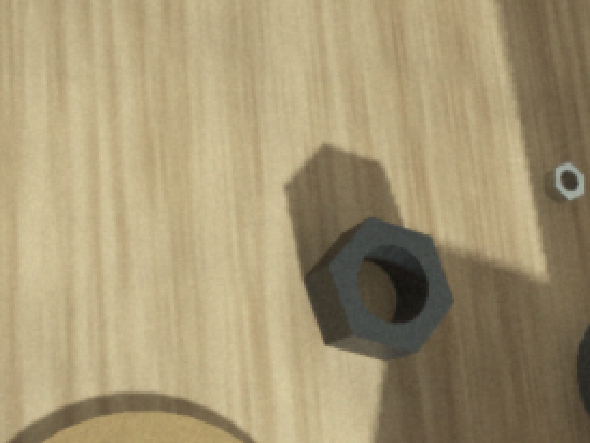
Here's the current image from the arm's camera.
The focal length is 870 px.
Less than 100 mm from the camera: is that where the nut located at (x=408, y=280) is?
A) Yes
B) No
B) No

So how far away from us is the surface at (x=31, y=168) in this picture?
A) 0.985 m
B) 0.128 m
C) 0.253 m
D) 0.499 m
C) 0.253 m

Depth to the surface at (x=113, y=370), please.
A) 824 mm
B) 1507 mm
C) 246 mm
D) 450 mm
C) 246 mm

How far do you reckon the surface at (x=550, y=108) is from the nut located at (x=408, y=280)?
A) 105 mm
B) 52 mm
A) 105 mm

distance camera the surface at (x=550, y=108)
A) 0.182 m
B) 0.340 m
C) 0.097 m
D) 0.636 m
B) 0.340 m

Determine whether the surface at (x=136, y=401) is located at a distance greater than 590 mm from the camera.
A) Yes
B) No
B) No

